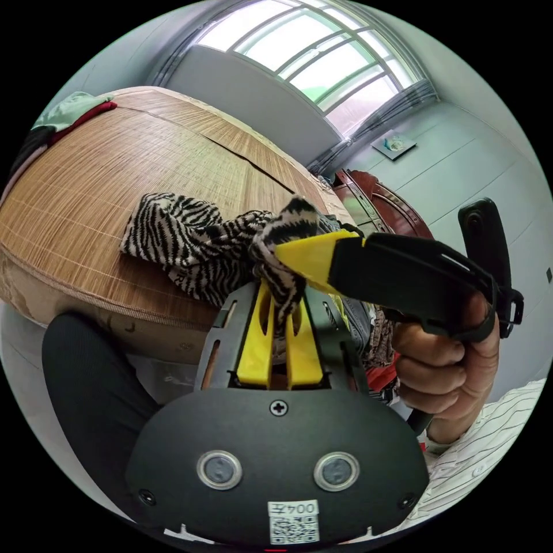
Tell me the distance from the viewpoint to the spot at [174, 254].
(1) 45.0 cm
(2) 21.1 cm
2
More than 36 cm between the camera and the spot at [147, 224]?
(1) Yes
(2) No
2
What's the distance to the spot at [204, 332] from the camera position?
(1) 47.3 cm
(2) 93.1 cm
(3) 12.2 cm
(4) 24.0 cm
4
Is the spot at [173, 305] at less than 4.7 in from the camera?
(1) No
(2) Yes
1
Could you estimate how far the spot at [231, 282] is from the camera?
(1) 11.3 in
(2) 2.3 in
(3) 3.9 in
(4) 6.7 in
1
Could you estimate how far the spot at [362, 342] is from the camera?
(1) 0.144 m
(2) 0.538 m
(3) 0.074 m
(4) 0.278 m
2
